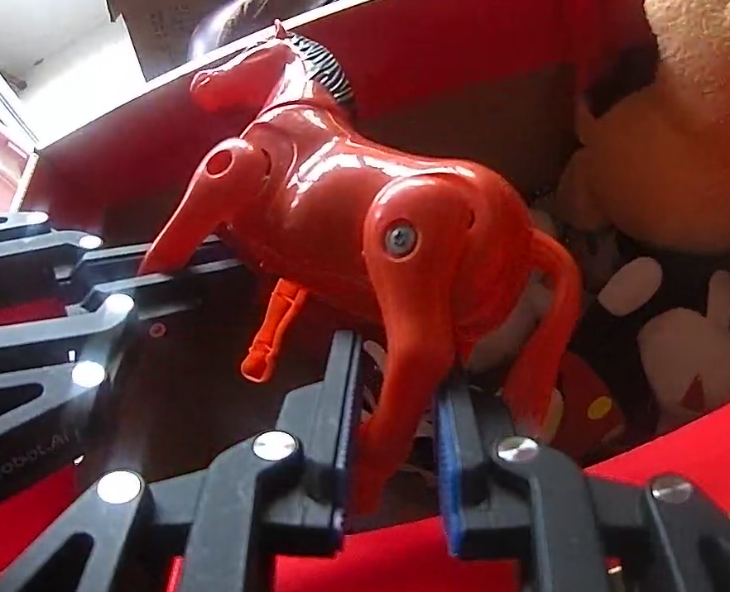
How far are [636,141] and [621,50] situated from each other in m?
0.057

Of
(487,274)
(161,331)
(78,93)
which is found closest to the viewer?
(487,274)

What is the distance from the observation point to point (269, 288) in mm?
165

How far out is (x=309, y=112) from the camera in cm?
14.2

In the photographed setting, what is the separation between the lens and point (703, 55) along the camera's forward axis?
16.4cm

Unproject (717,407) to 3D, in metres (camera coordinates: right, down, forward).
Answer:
(0.187, 0.068, 0.221)

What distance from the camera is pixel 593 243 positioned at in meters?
0.327

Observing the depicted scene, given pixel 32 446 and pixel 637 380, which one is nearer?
pixel 32 446

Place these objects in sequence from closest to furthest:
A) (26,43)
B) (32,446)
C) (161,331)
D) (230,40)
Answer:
(32,446) → (161,331) → (230,40) → (26,43)

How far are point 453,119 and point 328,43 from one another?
3.58 inches

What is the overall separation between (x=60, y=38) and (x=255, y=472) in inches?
112.49

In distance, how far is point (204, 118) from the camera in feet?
0.841

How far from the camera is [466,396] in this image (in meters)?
0.097

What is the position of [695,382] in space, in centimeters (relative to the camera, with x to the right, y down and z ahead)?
(17.1, 5.2, 22.3)

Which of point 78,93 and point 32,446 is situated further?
point 78,93

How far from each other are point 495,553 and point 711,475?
0.262 feet

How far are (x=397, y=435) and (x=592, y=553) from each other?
5.4 cm

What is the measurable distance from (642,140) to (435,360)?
20.4cm

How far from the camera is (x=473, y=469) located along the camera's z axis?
78 mm

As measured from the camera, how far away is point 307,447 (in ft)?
0.281

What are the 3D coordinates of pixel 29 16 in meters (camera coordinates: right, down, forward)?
(-1.762, -1.328, 1.875)

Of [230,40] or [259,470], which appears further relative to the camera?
[230,40]

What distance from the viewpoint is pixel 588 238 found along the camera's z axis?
1.086 ft
